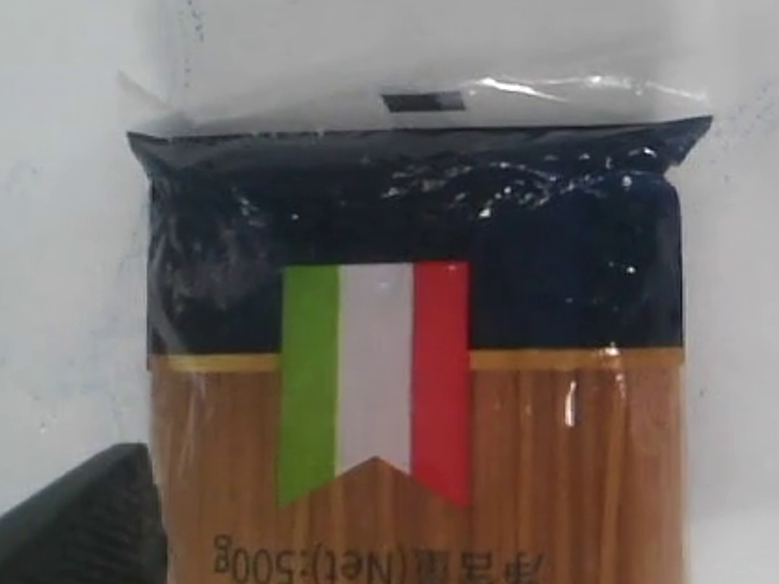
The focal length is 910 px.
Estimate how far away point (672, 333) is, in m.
0.142
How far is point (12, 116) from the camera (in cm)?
18.9
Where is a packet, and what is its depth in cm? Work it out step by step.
Location: (415, 419)
Endpoints: (153, 417), (681, 417)
Size in the image = 681 - 153 = 528 px
Real size ≈ 8.6 cm
Depth = focal length × real size / size in the image = 910 × 8.6 / 528 = 14.8 cm
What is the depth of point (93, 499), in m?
0.100
